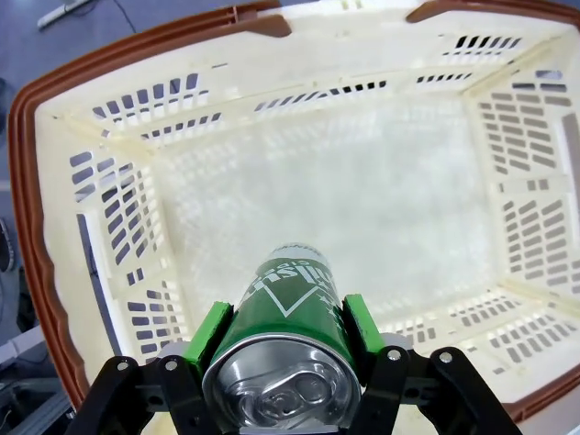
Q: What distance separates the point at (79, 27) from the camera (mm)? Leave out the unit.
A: 1180
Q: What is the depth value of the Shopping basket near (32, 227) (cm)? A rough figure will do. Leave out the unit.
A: 13
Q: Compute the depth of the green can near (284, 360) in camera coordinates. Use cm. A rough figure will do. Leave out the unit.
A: 10
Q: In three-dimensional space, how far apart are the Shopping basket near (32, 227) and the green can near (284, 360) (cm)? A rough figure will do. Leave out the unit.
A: 14
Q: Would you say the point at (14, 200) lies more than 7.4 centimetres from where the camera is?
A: Yes
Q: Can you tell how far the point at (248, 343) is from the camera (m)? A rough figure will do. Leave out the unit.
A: 0.10
